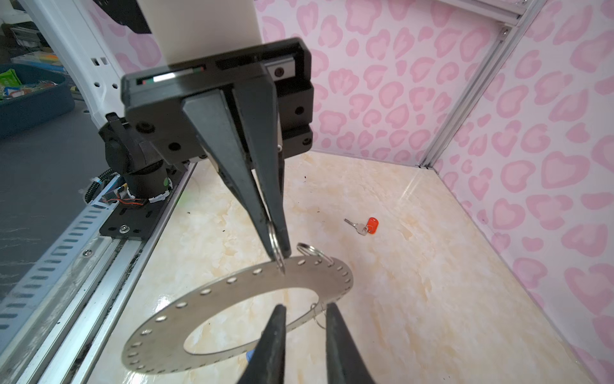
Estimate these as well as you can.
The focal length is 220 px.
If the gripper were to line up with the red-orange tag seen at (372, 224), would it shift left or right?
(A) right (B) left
(A) right
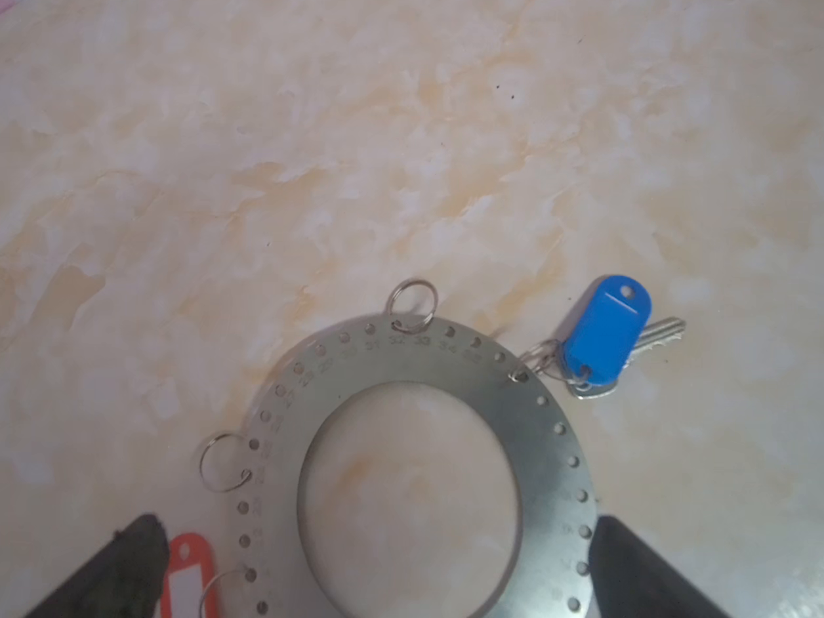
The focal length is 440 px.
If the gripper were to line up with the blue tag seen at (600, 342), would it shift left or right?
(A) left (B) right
(B) right
